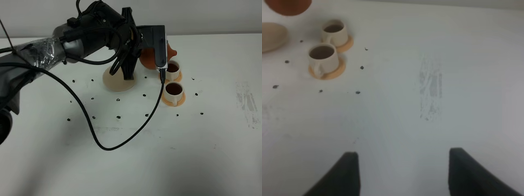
Query: distance between point (426, 31) and the cups at (322, 57) in centimetres? Tell me briefly.
Result: Somewhere around 26.0 cm.
Query: Point (409, 105) vs point (442, 56), which is nearer the lens? Answer in a sentence.
Result: Point (409, 105) sits closer.
Query: From where this photo was taken, how far away is the cups at (322, 57) in centimetres? Tell me briefly.
Result: Looks like 49.5 cm.
Query: From where this photo was taken, how far away is point (434, 73) in centimetres? Tell me briefly.
Result: About 50.8 cm.
Query: Point (384, 47) to point (368, 142), how far in centimetres? Answer in a sentence.
Result: The distance is about 25.2 cm.
